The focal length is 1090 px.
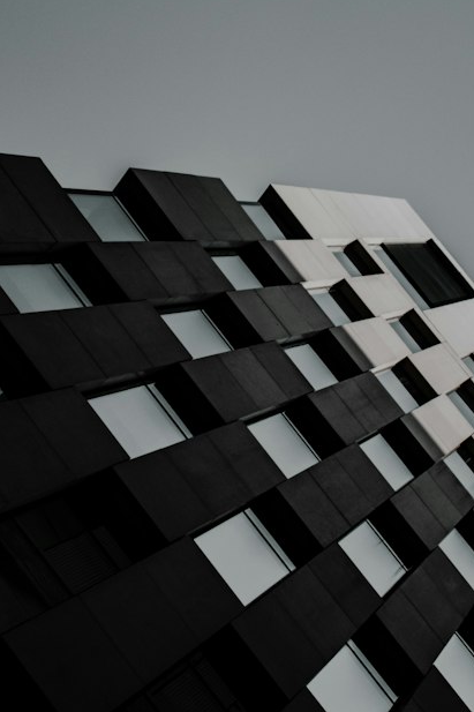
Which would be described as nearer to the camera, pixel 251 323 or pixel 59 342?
pixel 59 342

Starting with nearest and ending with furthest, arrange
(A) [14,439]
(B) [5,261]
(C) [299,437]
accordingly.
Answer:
(A) [14,439] < (B) [5,261] < (C) [299,437]

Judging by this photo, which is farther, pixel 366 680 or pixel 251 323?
pixel 251 323

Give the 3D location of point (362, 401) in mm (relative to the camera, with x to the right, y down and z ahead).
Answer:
(3183, 1127, 28006)

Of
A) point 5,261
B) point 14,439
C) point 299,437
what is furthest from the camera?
point 299,437

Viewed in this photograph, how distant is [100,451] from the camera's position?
60.1 feet

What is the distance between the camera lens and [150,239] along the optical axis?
25102 mm

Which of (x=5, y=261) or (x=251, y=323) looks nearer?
(x=5, y=261)

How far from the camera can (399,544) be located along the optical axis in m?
24.8

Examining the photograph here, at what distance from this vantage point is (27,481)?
1674cm

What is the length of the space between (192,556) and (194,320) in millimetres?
7157

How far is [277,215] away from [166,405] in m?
12.5

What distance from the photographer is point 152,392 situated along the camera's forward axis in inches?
837

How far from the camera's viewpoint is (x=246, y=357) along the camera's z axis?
24326 millimetres

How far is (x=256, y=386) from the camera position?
23821 mm

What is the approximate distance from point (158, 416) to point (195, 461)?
1237 mm

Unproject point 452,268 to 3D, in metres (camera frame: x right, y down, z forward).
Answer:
(8.77, -3.52, 44.13)

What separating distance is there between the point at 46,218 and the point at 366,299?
13.8m

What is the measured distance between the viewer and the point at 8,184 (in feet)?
70.3

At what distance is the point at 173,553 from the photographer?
18.0 meters

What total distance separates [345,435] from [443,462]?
4.98 meters

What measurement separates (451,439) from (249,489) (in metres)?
11.9

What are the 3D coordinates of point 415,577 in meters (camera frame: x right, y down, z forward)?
(3.81, 4.65, 23.88)
